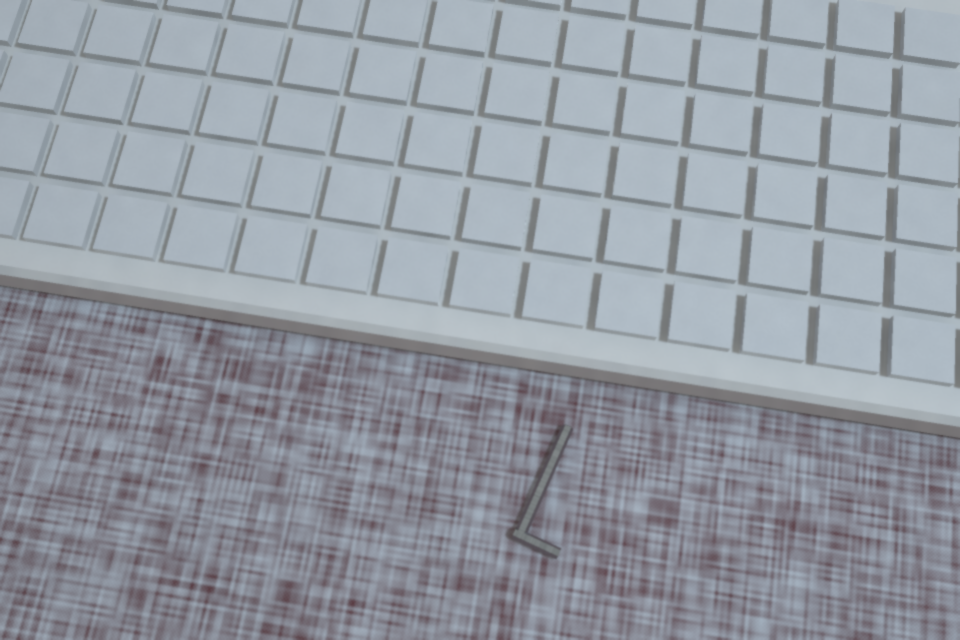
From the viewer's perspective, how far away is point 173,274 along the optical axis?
10.93 inches

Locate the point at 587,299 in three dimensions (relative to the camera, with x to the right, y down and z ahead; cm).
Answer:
(2.8, -0.5, 27.7)

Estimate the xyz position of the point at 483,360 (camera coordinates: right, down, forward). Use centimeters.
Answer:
(0.1, 1.1, 28.2)

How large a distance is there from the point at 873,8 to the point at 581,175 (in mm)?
101

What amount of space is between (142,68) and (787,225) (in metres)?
0.184

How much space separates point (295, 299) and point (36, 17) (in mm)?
114

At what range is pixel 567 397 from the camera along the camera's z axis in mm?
283

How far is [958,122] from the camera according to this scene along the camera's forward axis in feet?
0.957

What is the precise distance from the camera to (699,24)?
304 mm

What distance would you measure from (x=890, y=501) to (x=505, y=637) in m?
0.106

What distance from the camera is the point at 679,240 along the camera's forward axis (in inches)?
10.99

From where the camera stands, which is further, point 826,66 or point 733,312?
point 826,66

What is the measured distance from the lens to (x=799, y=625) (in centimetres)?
26.4

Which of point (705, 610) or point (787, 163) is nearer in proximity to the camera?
point (705, 610)

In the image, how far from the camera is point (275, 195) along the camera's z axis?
0.925 feet

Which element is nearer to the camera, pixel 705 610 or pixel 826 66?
pixel 705 610

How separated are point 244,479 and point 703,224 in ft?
0.454

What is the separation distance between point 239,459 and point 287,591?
0.037 metres

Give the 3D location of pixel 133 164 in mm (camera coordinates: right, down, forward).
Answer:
(-94, -42, 284)

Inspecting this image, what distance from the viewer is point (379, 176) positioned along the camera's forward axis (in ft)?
0.932

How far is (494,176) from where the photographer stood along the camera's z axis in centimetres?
28.4
